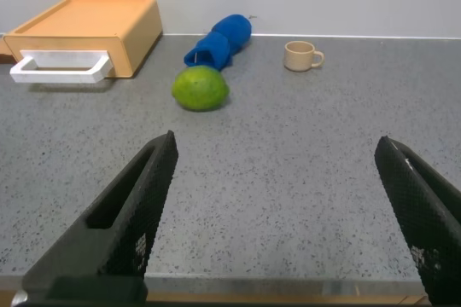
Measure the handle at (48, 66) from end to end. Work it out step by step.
Real size ≈ 15.3 cm
Edge pixels: (13, 66), (112, 66)
Size in the image = 112 - 13 = 99 px
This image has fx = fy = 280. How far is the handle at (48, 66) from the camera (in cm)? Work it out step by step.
Distance from the camera = focal length · real size / size in the image = 280 · 15.3 / 99 = 43.3 cm
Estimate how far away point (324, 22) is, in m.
0.619
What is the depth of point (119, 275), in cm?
7.1
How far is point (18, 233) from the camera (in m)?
0.281
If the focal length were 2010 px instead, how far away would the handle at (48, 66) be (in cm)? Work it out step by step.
Distance from the camera = focal length · real size / size in the image = 2010 · 15.3 / 99 = 310.6 cm
